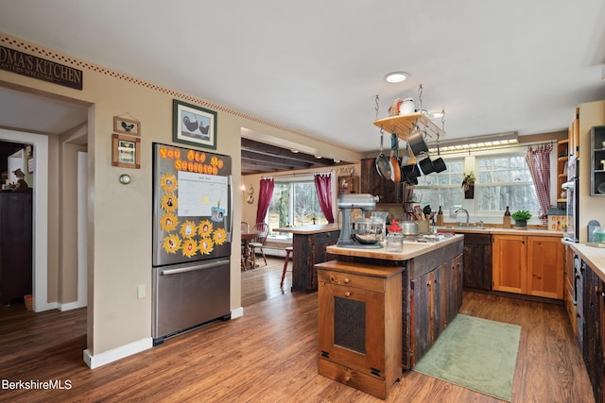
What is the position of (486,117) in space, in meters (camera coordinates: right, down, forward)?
(2.25, -1.03, 3.79)

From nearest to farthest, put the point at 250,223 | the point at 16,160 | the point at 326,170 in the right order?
the point at 16,160, the point at 326,170, the point at 250,223

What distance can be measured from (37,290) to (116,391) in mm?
2663

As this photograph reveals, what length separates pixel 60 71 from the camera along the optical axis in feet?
7.26

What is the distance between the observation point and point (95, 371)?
2.36 meters

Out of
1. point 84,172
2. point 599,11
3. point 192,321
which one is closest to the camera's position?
point 599,11

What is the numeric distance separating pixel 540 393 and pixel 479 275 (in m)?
2.58

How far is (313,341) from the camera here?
113 inches

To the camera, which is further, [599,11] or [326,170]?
[326,170]

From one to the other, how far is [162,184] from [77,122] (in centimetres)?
166

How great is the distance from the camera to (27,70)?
81.8 inches

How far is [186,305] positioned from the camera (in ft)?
9.75

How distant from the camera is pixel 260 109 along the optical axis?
3.44 metres

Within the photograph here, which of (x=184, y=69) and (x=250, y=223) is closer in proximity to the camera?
(x=184, y=69)

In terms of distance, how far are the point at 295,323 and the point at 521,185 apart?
407cm

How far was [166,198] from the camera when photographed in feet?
9.24

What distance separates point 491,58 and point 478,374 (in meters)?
2.35

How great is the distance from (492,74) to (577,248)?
1553 mm

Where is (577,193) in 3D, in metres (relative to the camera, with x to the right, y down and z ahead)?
(2.62, -0.08, 2.95)

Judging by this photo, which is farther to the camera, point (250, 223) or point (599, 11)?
point (250, 223)

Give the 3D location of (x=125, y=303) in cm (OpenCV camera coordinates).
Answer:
(-149, 86, 259)

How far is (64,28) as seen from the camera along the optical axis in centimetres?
193

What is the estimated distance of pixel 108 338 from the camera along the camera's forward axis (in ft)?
8.17
